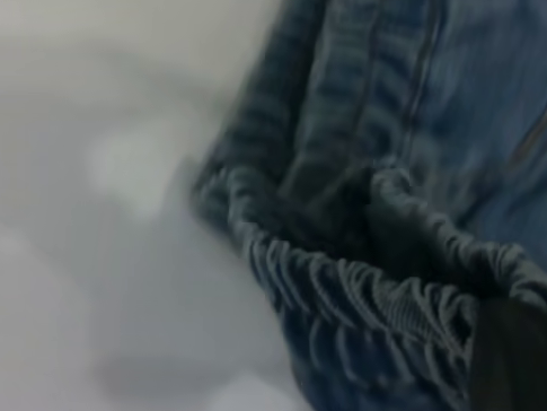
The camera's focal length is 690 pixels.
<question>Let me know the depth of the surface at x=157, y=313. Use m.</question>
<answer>Approx. 0.196 m</answer>
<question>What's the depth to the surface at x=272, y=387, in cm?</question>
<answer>Approx. 20.8 cm</answer>
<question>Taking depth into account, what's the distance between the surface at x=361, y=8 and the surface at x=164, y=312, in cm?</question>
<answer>Approx. 11.2 cm</answer>
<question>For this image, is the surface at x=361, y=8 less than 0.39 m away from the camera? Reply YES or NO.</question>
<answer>YES</answer>
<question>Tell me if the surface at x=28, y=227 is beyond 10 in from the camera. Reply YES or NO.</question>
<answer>NO</answer>
